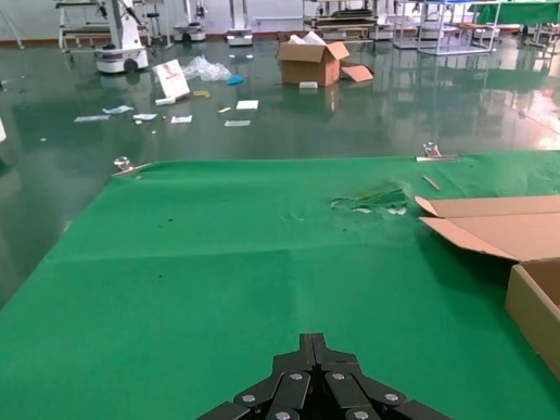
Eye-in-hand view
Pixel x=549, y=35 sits 5.22 metres from the camera.
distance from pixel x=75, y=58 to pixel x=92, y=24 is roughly 0.60 metres
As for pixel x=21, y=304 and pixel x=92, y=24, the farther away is pixel x=92, y=24.
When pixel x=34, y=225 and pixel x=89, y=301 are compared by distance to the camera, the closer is pixel x=89, y=301.
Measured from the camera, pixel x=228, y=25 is 5.56 metres away.
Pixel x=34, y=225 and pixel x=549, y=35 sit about 6.08 metres from each other.
